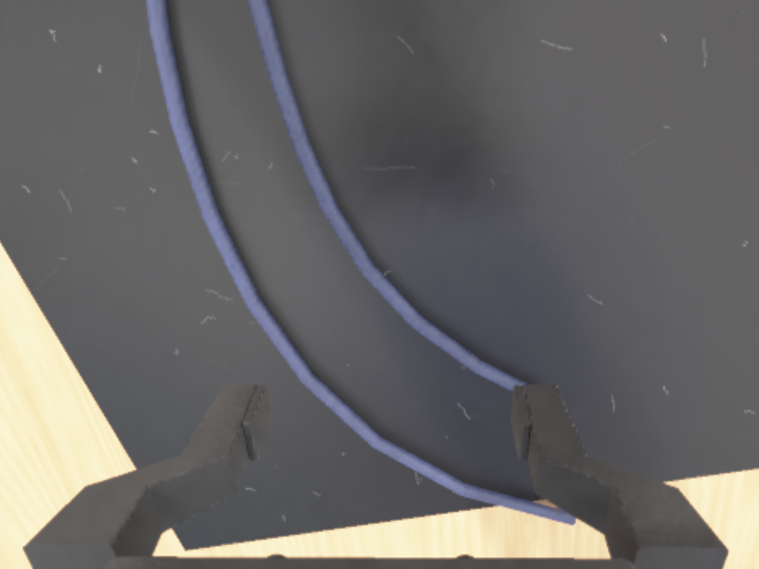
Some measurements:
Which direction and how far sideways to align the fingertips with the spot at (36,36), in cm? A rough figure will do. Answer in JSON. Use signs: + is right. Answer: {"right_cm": -14}
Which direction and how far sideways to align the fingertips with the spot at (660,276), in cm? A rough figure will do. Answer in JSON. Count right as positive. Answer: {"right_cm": 11}
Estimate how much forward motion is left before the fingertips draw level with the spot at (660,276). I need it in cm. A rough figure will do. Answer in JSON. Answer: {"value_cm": 10}
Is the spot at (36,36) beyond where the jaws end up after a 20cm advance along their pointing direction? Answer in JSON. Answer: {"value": false}
